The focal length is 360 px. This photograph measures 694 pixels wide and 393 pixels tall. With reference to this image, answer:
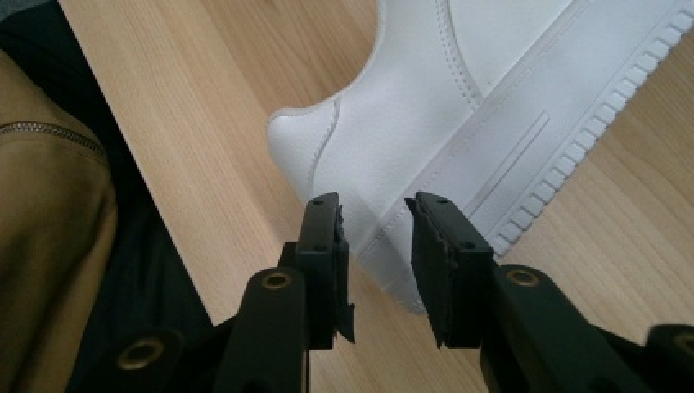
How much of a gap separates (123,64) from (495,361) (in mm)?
259

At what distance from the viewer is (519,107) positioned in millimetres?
112

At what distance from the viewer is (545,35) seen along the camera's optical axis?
0.114 meters

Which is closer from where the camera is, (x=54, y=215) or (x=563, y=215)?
(x=563, y=215)

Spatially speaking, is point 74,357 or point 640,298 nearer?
point 640,298

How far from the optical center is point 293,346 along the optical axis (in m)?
0.053

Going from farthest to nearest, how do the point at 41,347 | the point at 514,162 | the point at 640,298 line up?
the point at 41,347
the point at 640,298
the point at 514,162

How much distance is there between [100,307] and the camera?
10.35 inches

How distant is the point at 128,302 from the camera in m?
0.268

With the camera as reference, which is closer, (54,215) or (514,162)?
(514,162)

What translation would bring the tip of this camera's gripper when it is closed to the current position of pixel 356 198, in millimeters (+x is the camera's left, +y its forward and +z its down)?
(5, 13, -6)

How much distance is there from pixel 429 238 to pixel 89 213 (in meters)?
0.271

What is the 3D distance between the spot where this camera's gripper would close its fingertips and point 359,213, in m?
0.014

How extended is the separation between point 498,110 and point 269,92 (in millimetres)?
143

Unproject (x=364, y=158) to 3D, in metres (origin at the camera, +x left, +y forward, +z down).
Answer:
(-0.006, 0.123, -0.013)

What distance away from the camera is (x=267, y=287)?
0.218 ft

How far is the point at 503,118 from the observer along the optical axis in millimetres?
112

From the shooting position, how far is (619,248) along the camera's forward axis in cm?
18.3

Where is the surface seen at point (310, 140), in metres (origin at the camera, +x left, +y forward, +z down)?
(0.013, 0.131, -0.021)

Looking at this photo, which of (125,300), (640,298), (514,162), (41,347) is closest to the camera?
(514,162)

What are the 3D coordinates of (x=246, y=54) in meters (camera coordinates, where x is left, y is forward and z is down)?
(0.062, 0.220, -0.088)

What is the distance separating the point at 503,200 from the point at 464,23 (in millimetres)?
61

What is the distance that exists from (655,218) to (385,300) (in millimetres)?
147

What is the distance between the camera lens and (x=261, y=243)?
196 mm

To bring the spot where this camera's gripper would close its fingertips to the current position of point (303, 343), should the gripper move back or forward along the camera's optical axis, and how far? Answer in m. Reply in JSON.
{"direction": "back", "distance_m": 0.059}

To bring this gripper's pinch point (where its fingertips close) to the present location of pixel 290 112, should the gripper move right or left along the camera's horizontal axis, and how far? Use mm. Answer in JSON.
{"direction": "left", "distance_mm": 30}

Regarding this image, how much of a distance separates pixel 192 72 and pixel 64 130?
4.96 inches
